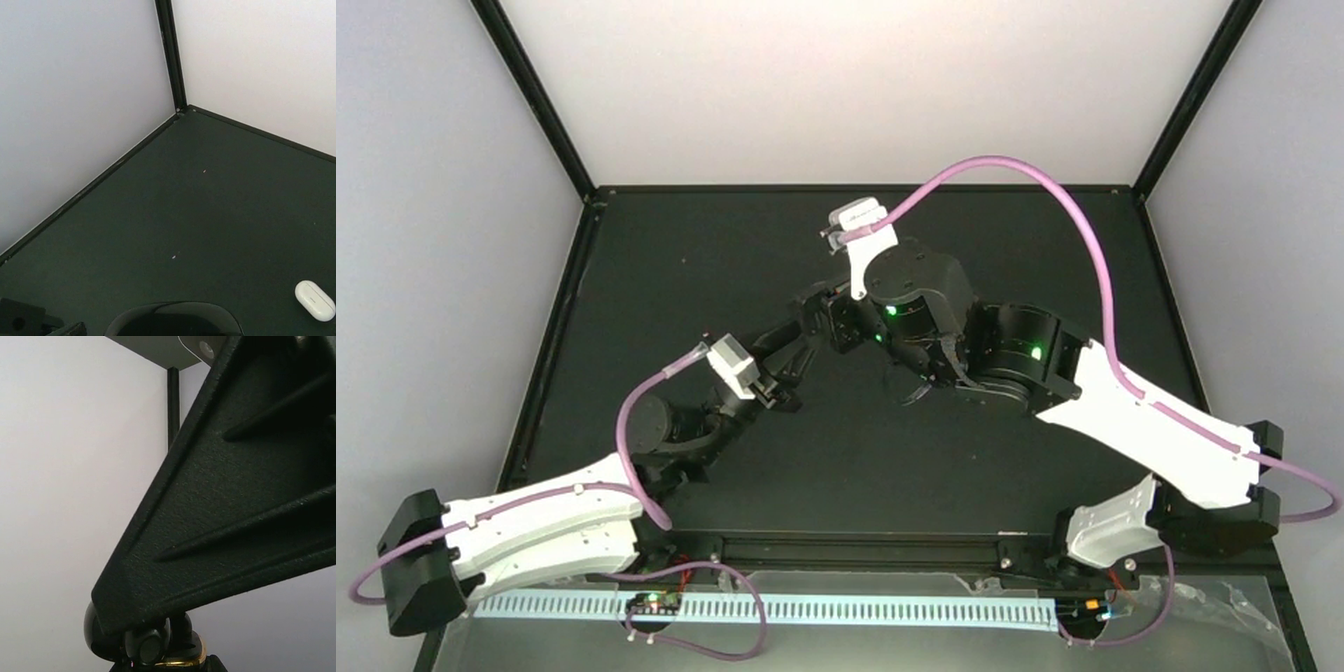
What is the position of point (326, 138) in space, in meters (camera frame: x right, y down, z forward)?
(0.366, -0.069, 0.667)

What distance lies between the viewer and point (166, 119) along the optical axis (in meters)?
0.948

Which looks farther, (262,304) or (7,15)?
(7,15)

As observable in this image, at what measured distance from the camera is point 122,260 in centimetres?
58.6

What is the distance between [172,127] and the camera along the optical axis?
2.798ft

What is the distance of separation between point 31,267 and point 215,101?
0.598 m

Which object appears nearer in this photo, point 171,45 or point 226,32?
point 226,32

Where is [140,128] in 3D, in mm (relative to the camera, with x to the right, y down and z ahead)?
(-75, -113, 883)

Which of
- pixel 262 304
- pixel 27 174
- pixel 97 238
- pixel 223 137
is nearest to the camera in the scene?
pixel 262 304

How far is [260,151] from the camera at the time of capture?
72.3 cm

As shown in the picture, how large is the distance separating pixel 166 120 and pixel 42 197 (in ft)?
1.372

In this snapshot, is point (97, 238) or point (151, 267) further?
point (97, 238)

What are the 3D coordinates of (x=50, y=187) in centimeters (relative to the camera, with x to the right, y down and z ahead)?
(-27.1, 4.6, 73.5)

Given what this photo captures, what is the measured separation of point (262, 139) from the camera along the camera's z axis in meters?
0.752

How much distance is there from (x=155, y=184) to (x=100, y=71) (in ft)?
0.943

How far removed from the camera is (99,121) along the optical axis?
0.764 metres

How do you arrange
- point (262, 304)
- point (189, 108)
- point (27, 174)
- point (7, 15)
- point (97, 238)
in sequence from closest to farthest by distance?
1. point (262, 304)
2. point (7, 15)
3. point (97, 238)
4. point (27, 174)
5. point (189, 108)

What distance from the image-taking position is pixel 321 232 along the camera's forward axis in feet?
1.779

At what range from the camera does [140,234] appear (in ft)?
2.038

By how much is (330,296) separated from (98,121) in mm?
616

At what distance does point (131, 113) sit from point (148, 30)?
21.4 centimetres

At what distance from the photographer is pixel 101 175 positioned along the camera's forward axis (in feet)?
2.678

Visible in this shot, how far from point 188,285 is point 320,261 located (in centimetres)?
23.6
